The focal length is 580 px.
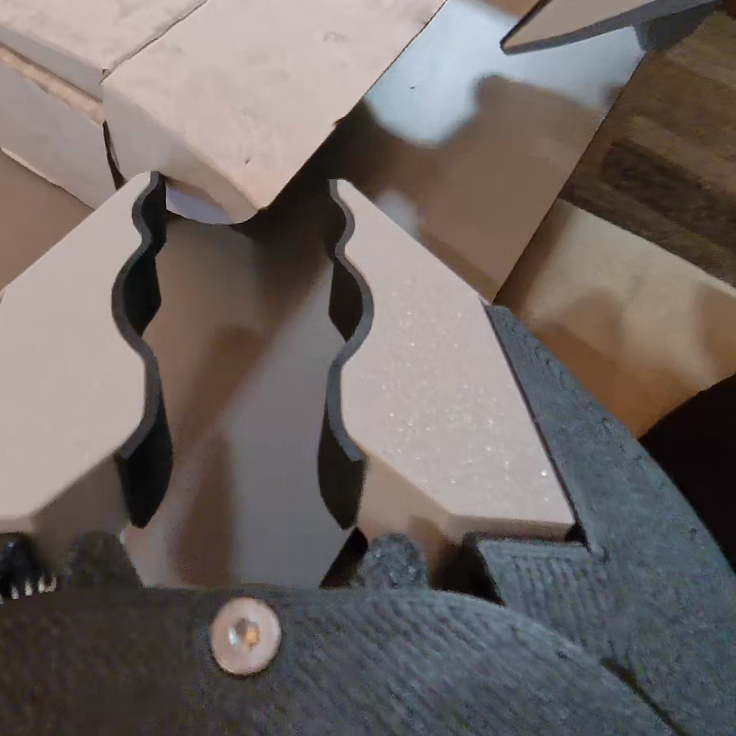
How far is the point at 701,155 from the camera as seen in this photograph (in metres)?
1.36

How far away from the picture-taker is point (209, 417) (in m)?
0.17

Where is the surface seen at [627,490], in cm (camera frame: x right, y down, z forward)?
(2.8, 1.2, 7.8)

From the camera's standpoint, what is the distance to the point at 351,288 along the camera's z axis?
10.2 centimetres

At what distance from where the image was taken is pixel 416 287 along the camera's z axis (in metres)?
0.10

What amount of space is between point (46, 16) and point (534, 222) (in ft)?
0.58

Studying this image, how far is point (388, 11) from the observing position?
15.7 cm

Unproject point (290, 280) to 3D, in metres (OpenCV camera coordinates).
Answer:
(-0.026, -0.030, 0.187)

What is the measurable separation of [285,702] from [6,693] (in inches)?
0.88

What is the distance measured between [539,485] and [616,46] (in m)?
0.27

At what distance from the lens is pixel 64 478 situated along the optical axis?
0.07 m

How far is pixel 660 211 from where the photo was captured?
1.27m

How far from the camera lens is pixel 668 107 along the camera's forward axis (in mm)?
1393

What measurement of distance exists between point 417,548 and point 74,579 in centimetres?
3.8

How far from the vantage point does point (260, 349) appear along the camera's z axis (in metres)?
0.18

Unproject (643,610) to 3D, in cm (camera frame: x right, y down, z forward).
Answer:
(2.5, 2.2, 6.8)
